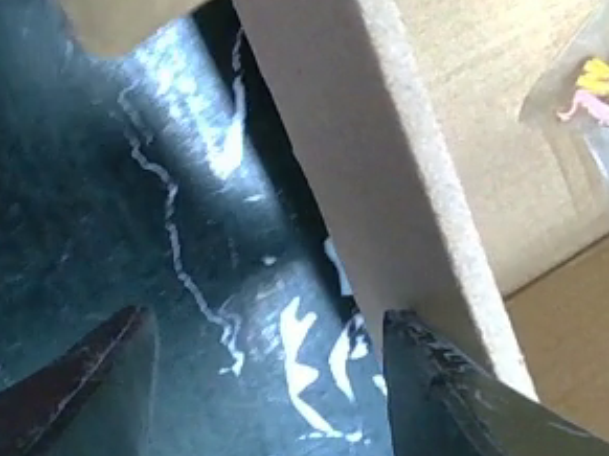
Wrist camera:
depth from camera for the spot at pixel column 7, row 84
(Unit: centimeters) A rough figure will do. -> About 15 centimeters from the camera.
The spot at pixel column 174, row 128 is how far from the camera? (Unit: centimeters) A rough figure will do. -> That's 16 centimeters.
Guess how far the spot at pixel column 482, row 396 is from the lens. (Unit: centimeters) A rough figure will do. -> Close to 10 centimeters.
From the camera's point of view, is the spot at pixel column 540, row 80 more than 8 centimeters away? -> yes
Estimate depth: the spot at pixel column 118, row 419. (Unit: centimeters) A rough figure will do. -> About 11 centimeters from the camera.
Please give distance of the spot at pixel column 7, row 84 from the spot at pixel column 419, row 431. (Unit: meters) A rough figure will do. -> My estimate is 0.10 meters.
